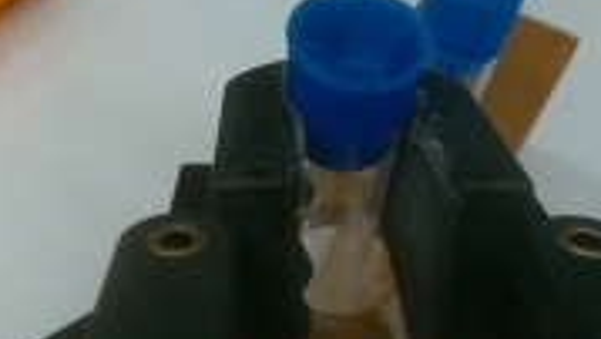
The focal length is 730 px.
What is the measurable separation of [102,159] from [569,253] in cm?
19.5

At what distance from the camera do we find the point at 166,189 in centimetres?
23.7

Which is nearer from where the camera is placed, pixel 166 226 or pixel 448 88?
pixel 166 226

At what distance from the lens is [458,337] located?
0.082 metres

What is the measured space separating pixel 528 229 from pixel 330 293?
0.033 m

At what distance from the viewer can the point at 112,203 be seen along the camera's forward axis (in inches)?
9.20

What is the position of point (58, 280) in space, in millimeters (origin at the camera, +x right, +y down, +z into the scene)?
(-72, 33, 219)

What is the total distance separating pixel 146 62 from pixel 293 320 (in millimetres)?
202

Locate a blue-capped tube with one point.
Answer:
(357, 75)

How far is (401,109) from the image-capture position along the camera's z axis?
0.281 feet

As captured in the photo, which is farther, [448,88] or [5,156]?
[5,156]

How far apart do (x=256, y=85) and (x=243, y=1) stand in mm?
204

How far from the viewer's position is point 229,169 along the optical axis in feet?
0.254

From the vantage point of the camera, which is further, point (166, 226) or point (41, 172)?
point (41, 172)

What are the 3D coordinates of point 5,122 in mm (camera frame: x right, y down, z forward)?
(-104, -16, 251)

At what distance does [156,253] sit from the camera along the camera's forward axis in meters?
0.070

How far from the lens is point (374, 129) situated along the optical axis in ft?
0.280

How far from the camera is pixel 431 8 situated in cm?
9.5
